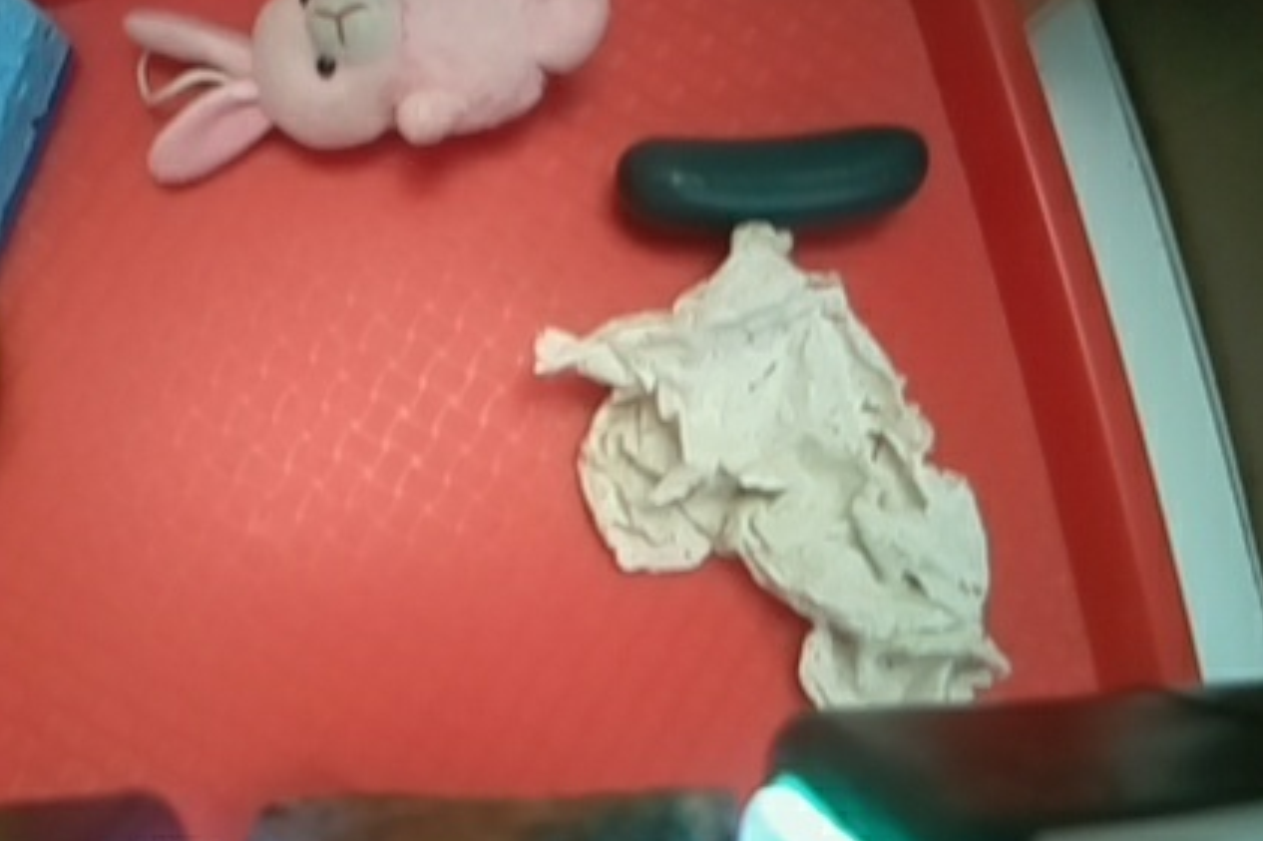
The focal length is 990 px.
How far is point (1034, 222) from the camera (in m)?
0.222
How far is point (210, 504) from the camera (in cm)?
21.9
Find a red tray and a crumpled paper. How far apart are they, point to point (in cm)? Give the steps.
Red tray: pixel (327, 561), depth ≈ 22.1 cm
Crumpled paper: pixel (776, 471), depth ≈ 20.4 cm
Gap across the image ≈ 9.7 cm
Depth gap = 22.1 − 20.4 = 1.7 cm
Distance = √(gap across the image² + depth gap²) = √(9.7² + 1.7²) = 9.8 cm
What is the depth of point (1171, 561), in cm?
21.9
